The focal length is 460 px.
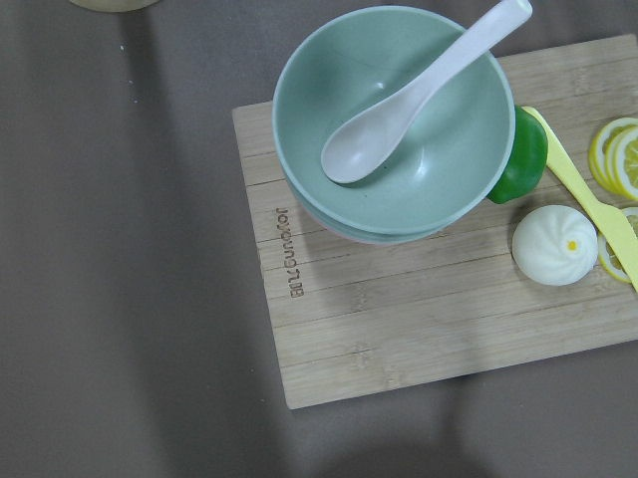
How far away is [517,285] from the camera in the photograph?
0.36 meters

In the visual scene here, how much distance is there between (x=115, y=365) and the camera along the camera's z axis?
1.189ft

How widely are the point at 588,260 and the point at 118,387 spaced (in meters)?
0.37

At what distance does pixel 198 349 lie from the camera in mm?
363

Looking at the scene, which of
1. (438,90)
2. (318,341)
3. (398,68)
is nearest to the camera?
(438,90)

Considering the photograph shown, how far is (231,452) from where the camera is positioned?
0.36 metres

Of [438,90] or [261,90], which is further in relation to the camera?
[261,90]

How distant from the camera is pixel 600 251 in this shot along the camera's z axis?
35.8 cm

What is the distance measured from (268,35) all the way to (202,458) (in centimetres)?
34.3

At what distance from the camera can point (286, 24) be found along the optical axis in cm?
37.9

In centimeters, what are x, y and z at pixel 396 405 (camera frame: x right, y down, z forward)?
(6.0, 13.2, 36.2)

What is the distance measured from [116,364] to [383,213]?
0.24m

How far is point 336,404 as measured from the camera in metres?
0.36

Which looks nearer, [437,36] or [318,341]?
[437,36]

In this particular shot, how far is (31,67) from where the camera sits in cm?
37.6

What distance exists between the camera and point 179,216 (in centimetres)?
36.9

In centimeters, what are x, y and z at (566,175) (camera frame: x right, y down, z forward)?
(19.1, -4.8, 35.8)

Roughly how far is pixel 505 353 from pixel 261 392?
193mm

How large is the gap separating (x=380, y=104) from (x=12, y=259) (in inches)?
12.23

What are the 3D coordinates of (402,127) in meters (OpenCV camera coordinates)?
(0.051, -0.068, 0.288)

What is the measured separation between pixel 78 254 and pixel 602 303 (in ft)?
1.36

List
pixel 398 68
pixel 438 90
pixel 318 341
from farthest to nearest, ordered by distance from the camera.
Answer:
pixel 318 341
pixel 398 68
pixel 438 90

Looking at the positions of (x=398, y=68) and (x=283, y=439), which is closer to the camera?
(x=398, y=68)
